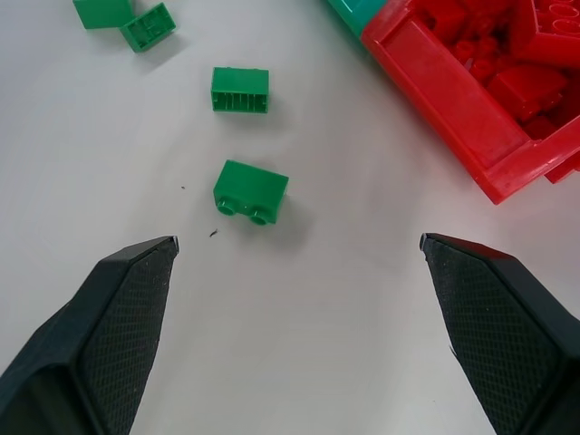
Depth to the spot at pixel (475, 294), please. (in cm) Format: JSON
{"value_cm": 7.7}
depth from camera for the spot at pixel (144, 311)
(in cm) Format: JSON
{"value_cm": 7.9}
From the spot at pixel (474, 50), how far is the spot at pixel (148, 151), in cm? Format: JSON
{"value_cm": 18.8}
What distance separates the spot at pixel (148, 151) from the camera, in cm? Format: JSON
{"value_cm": 20.0}
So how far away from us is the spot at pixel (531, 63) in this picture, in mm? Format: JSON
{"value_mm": 179}
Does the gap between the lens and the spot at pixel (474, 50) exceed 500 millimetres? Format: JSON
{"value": false}
